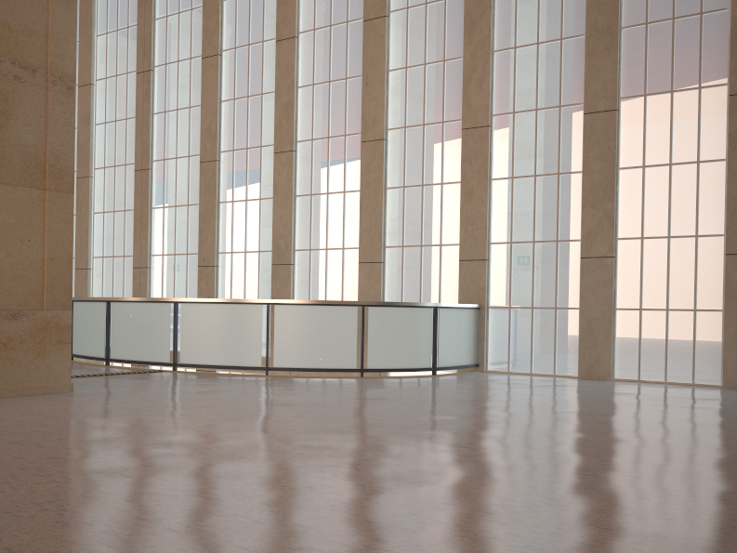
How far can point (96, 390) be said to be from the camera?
14694 millimetres

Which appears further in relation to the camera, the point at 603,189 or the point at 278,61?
the point at 278,61

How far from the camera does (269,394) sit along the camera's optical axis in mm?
14732

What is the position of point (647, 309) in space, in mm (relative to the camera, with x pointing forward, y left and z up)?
(19440, -6511, -771)

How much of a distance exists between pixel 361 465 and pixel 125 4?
26.8 m

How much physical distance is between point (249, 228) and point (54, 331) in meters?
12.8

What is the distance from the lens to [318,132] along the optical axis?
990 inches

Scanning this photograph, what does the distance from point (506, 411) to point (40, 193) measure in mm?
8638

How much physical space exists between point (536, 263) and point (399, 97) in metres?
6.37

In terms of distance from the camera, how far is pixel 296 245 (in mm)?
25433

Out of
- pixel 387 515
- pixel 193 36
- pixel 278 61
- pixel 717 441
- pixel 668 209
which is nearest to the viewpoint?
pixel 387 515

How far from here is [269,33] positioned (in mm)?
26455

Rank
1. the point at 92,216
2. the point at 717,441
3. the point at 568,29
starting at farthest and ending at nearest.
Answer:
the point at 92,216 > the point at 568,29 > the point at 717,441

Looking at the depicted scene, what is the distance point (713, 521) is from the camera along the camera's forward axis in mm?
6208

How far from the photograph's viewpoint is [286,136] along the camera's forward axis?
25668 mm

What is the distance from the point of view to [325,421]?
1130 cm

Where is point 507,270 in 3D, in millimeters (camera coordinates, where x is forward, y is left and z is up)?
(21480, -3607, 135)

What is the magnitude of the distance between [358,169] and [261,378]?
8.47 m

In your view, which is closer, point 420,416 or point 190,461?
point 190,461

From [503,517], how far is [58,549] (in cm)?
318

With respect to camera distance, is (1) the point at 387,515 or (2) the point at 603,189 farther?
(2) the point at 603,189

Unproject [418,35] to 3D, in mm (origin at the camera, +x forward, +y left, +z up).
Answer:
(23331, -1388, 6693)

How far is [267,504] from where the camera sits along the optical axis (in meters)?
6.39
